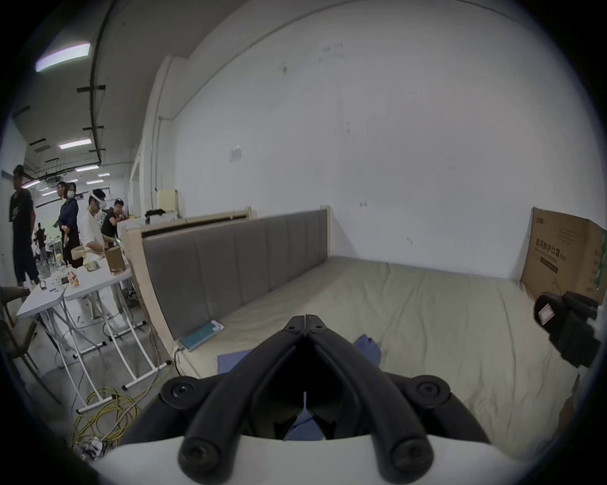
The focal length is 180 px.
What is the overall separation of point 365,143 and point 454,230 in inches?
32.15

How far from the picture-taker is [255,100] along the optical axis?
1.481 m

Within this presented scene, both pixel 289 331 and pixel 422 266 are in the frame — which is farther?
pixel 422 266

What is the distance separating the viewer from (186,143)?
8.308 ft

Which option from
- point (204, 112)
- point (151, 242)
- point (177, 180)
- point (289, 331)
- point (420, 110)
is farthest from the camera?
point (177, 180)

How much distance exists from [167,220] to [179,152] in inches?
55.29

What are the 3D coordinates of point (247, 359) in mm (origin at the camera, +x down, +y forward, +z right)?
(50, 65, -24)

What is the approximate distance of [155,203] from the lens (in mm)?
2960

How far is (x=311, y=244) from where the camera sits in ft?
3.652

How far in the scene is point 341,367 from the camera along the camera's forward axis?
6.1 cm

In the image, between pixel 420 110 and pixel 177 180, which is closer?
pixel 420 110

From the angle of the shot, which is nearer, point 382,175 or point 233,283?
point 233,283

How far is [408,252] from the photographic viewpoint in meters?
1.066

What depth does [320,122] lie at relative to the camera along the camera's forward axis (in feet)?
3.923

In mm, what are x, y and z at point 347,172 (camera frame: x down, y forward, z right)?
(-502, 1186, 310)

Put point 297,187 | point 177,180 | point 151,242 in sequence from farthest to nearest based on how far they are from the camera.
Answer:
point 177,180 > point 297,187 > point 151,242

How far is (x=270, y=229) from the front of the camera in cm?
80.1

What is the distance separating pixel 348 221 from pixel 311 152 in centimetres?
61.4

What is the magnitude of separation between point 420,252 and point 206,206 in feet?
8.630

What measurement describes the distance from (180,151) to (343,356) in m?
4.120

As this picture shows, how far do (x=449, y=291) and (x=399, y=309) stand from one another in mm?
353

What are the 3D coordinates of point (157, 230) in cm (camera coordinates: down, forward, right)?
(-9.0, 101.7, -105.6)

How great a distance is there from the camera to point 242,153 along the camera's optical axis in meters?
1.730
